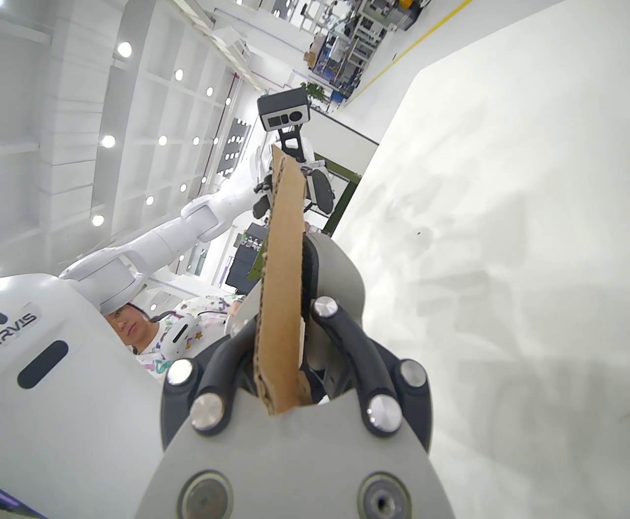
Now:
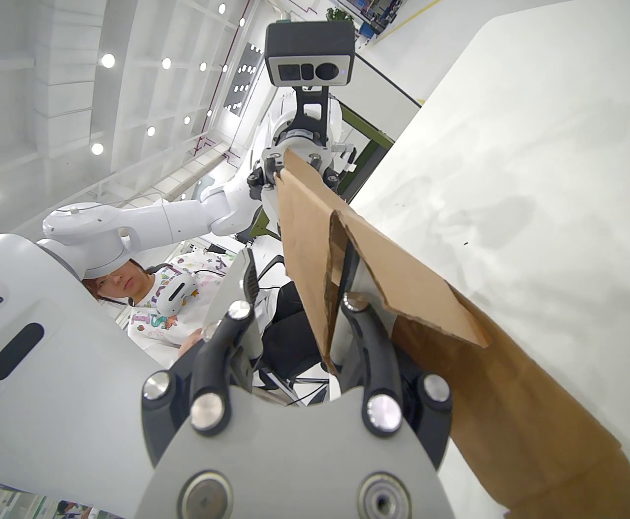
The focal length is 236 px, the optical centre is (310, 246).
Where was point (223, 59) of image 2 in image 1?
[213, 133]
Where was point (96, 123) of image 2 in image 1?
[97, 197]
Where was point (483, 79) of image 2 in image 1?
[417, 114]
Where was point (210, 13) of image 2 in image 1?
[199, 96]
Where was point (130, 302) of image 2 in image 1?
[134, 352]
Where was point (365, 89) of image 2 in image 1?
[340, 142]
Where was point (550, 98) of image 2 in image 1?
[459, 115]
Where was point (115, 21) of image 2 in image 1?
[115, 108]
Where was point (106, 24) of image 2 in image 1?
[106, 110]
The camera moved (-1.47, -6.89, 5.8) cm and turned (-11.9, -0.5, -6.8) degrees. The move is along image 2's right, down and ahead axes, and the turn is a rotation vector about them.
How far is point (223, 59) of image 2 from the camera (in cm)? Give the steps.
Match in image 1: (213, 133)
Lens distortion: too large to triangulate
Depth by eye ≈ 578.3 cm
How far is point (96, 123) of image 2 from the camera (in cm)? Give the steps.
Match in image 1: (97, 197)
Lens distortion: too large to triangulate
Depth by eye ≈ 420.2 cm
